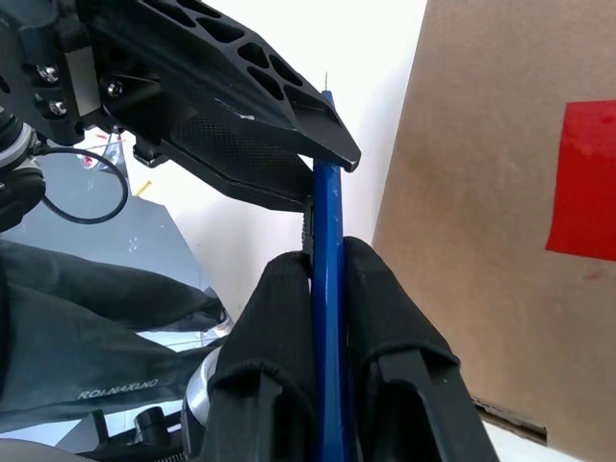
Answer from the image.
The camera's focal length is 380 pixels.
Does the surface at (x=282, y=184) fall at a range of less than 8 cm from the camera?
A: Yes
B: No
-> B: No
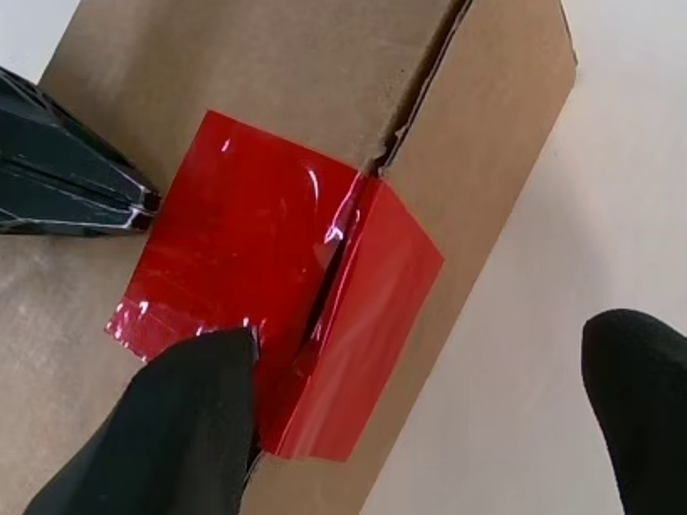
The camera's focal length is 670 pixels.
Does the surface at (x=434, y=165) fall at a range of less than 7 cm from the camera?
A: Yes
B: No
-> B: No
